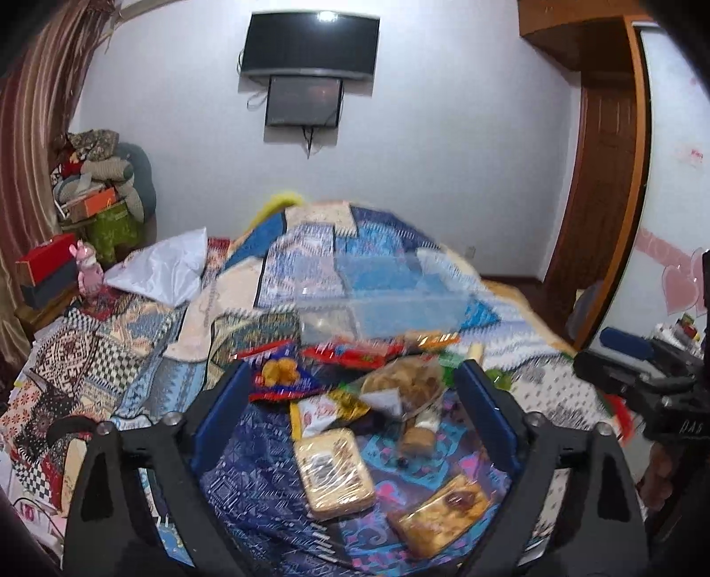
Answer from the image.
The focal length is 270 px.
**Question:** From where this photo was taken, how far away is the spot at pixel (x=463, y=260)?
**Answer:** 80.5 centimeters

**Question:** From where this photo was taken, how far away is the spot at pixel (x=421, y=444)?
**Answer:** 21.7 centimeters

**Question:** From where this photo was taken, how far away is the spot at pixel (x=233, y=337)?
**Answer:** 36.8 centimeters

**Question:** From where this photo was taken, how far away is the spot at pixel (x=330, y=446)?
**Answer:** 20.7 centimeters

**Question:** From where this photo was taken, how far away is the spot at pixel (x=149, y=201)?
**Answer:** 122.1 centimeters

**Question:** From where this photo was taken, how far away is the spot at pixel (x=307, y=278)?
**Answer:** 57.6 centimeters

**Question:** Can you tell how far the spot at pixel (x=568, y=326) is from the camera?
**Answer:** 141.2 centimeters

**Question:** What is the true 3D distance from the spot at pixel (x=330, y=446) to the spot at pixel (x=568, y=326)?
**Answer:** 188.6 centimeters

